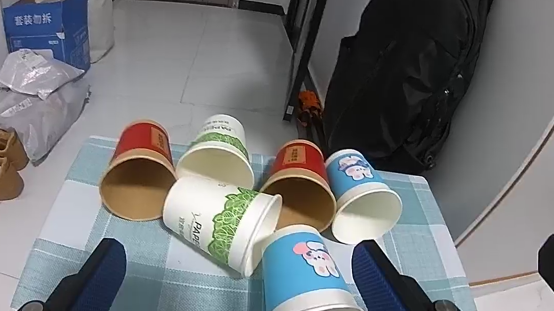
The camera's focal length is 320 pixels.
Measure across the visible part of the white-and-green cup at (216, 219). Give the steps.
Actual span ≈ 5.7 cm
Endpoints: (201, 251), (233, 185)
Apparent span = √((233 − 201)² + (251 − 185)²) = 73 px
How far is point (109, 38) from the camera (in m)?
1.335
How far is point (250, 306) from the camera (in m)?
0.231
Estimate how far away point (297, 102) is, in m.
1.108
